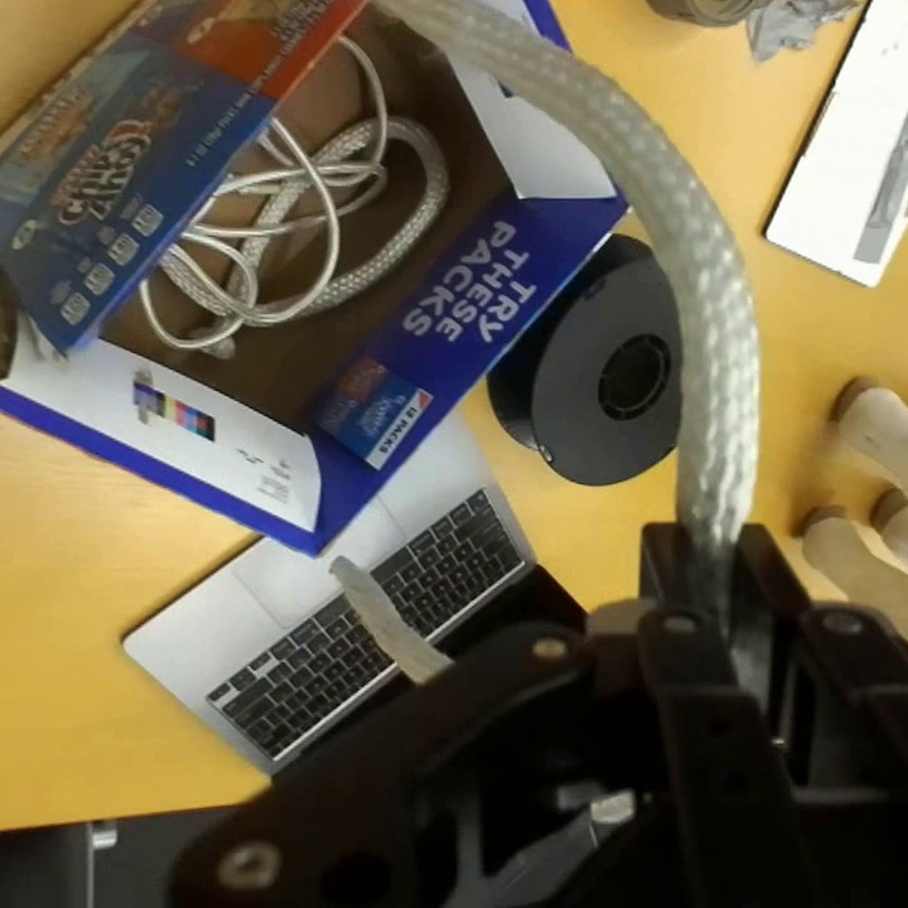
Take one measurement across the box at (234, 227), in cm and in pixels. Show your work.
Real size ≈ 25.0 cm
Opposite edges: (67, 74), (442, 417)
Apparent size = √((442 − 67)² + (417 − 74)²) = 508 px
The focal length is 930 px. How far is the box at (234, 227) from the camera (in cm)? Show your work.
Depth = focal length × real size ÷ apparent size = 930 × 25.0 ÷ 508 = 45.8 cm
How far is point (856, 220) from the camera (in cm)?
90.0
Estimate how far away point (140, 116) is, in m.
0.377
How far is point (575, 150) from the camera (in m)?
0.437
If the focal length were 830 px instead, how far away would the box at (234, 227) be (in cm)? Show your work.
Depth = focal length × real size ÷ apparent size = 830 × 25.0 ÷ 508 = 40.8 cm
